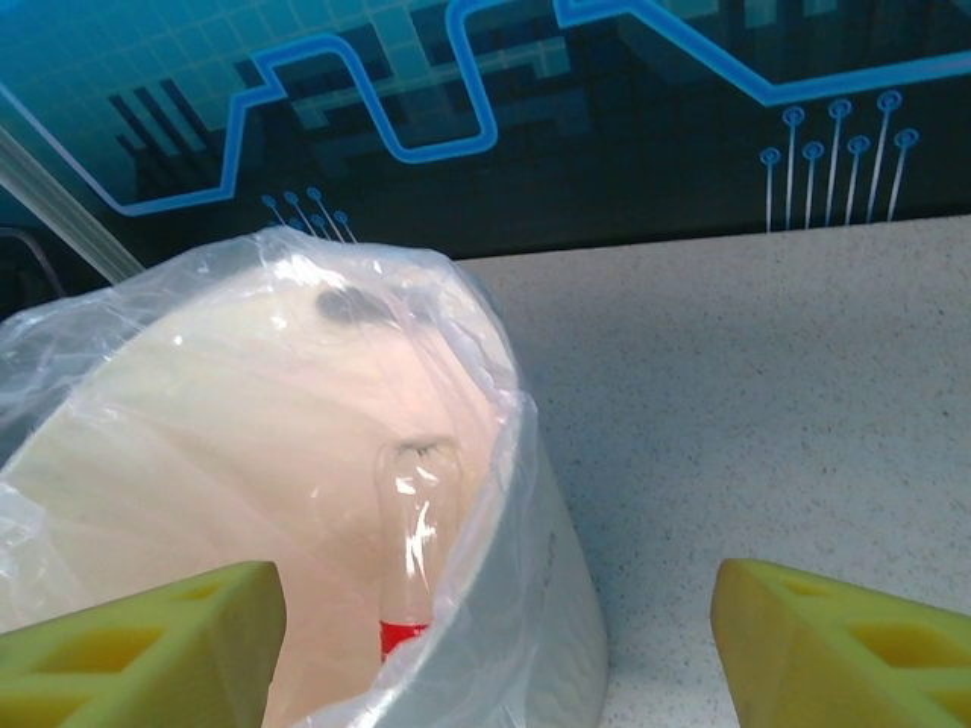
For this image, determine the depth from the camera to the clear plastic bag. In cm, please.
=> 34.4
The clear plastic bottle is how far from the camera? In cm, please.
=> 40.7
